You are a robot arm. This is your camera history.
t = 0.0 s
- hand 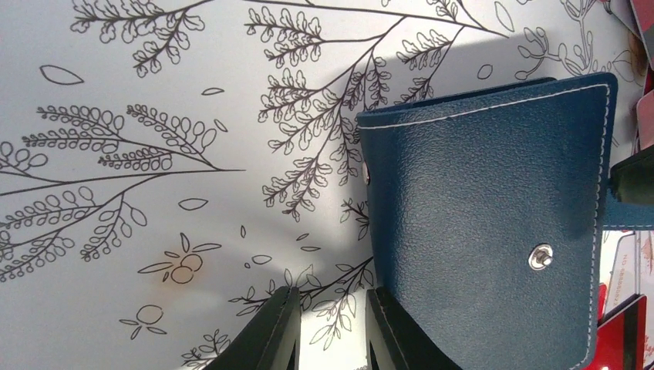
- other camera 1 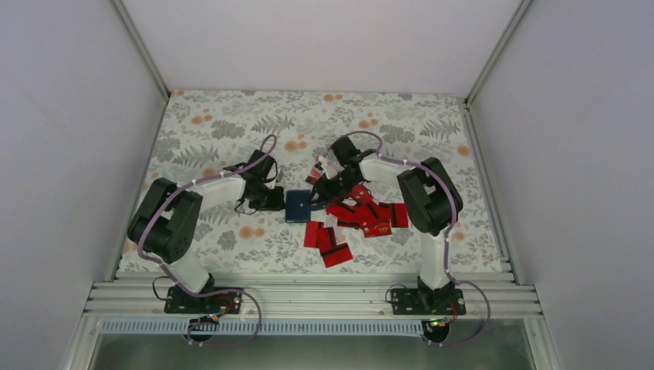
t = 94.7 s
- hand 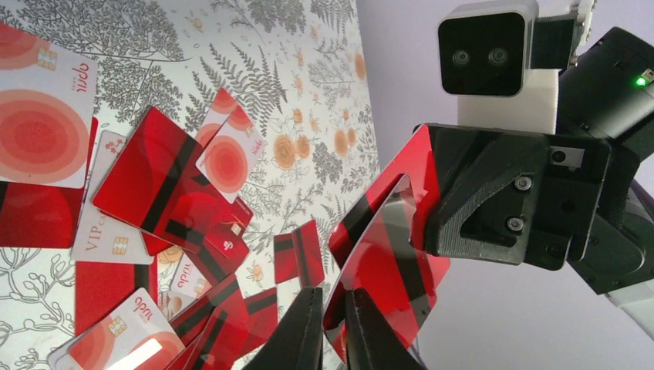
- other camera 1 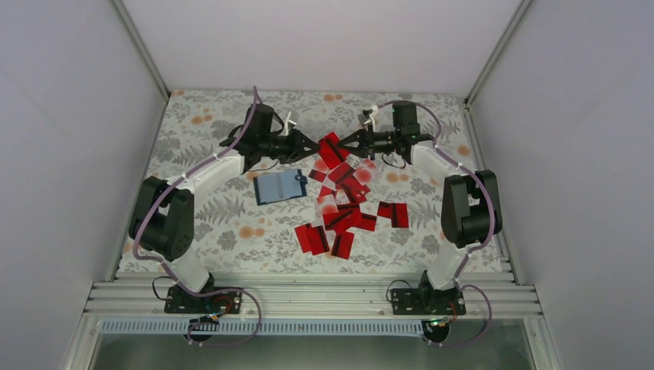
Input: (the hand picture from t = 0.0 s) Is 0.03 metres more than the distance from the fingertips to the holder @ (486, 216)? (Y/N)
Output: N.
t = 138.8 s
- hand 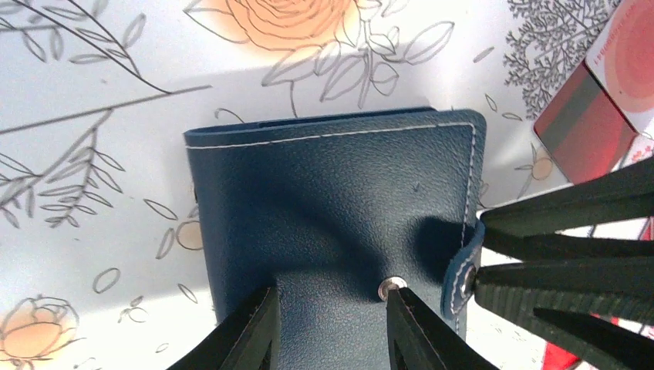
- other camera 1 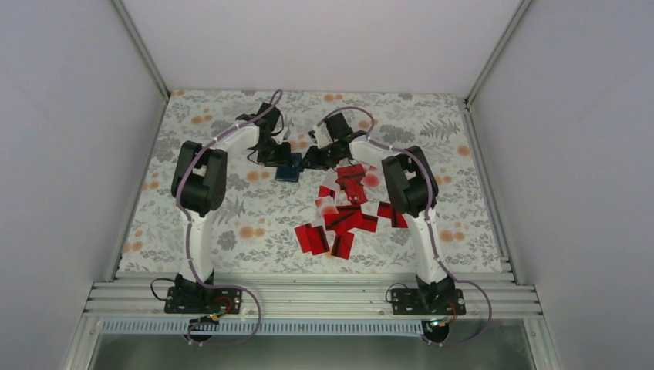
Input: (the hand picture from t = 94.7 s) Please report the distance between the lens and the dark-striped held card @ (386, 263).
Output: From where the picture was taken, the dark-striped held card @ (386, 263) is about 0.114 metres away.
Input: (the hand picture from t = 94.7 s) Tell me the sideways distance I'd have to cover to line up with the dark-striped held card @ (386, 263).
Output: The lateral shift required before the jaws line up with the dark-striped held card @ (386, 263) is 0.018 metres to the right.
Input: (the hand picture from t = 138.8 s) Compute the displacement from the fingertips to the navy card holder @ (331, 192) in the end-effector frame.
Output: Expressed in the hand's own frame, the displacement to the navy card holder @ (331, 192) is 0.001 metres to the left, 0.032 metres up and 0.007 metres forward.
